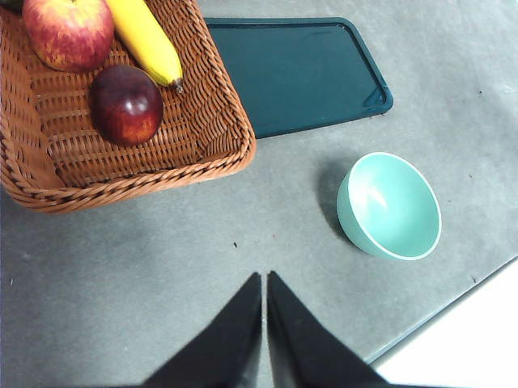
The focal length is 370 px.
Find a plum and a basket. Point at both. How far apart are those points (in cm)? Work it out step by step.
Plum: pixel (126, 105), depth: about 29.3 cm
Basket: pixel (211, 161), depth: about 31.2 cm
Difference in the image plane: about 7.7 cm
Depth difference = 31.2 - 29.3 = 1.9 cm
Distance = sqrt(difference in the image plane^2 + depth difference^2) = sqrt(7.7^2 + 1.9^2) = 7.9 cm
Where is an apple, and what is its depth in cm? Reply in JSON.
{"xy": [68, 33], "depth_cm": 29.5}
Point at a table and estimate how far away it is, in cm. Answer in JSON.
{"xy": [162, 267], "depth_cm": 32.3}
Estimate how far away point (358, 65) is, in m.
0.539
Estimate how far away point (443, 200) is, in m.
0.508
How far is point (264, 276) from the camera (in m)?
0.359
